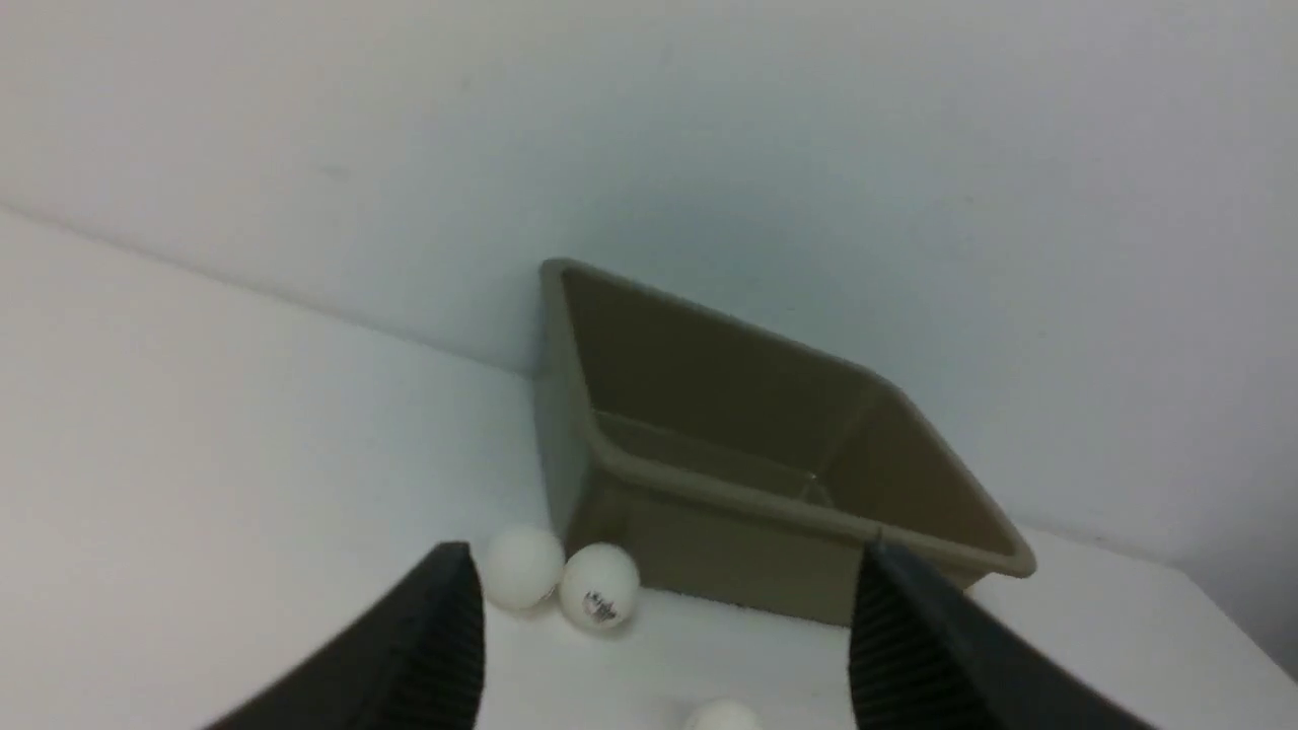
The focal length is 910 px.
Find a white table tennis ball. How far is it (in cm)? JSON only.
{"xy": [601, 576], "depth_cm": 43.9}
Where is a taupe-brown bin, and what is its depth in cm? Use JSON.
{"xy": [741, 457], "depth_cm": 67.6}
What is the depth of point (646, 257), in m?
0.61
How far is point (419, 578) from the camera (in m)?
0.10
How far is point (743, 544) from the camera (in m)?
0.46
